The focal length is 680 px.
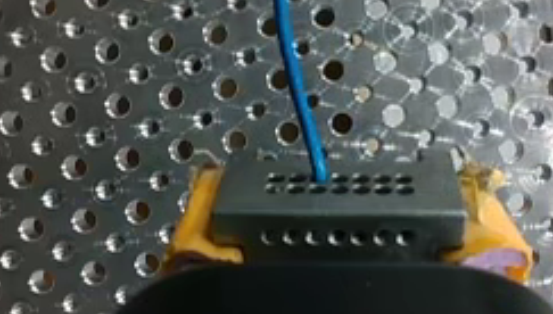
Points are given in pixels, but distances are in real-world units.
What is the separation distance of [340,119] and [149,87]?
72mm

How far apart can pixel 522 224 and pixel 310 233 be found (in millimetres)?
159

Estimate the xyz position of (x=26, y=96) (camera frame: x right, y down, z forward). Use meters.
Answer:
(-0.092, -0.022, 0.262)

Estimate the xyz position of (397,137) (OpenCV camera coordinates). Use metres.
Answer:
(0.045, -0.007, 0.249)

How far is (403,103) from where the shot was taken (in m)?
0.248

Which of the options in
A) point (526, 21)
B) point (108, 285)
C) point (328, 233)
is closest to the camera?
point (328, 233)

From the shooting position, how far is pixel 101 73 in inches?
10.19

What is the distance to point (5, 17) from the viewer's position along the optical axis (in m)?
0.261

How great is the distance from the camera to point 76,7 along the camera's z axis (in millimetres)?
258

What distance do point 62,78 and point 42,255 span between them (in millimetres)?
67

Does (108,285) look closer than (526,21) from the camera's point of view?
No

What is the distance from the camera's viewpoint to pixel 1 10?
0.261 meters

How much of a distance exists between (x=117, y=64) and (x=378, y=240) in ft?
0.559

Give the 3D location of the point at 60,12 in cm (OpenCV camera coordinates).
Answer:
(-7.9, -5.3, 25.9)

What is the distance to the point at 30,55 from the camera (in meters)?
0.261

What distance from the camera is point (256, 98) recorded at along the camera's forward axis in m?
0.254

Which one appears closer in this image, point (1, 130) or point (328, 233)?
point (328, 233)

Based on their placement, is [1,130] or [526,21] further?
[1,130]

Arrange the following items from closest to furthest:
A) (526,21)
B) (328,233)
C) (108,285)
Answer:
(328,233), (526,21), (108,285)

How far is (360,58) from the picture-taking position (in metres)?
0.249

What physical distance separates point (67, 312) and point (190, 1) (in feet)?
0.412

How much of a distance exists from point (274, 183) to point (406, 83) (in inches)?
5.51

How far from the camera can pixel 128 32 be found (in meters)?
0.256
